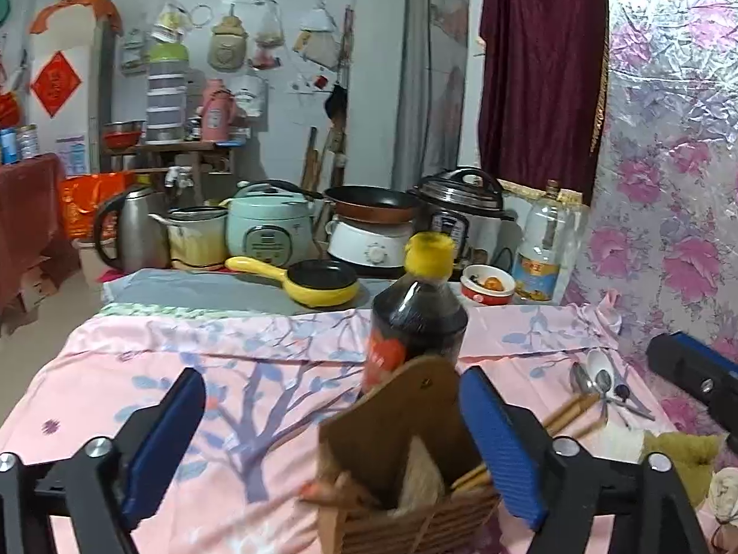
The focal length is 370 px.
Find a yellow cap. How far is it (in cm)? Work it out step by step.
Pixel: (430, 256)
Opposite edges: (427, 278), (432, 232)
Size in the image = √((432 - 427)² + (278 - 232)²) = 46 px
True size ≈ 3.2 cm
Distance = focal length · true size / size in the image = 370 · 3.2 / 46 = 25.7 cm
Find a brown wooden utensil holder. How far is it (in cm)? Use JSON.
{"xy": [392, 489], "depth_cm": 26.1}
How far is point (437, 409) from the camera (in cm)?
25.1
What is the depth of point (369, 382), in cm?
28.2
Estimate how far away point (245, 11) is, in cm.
186.8
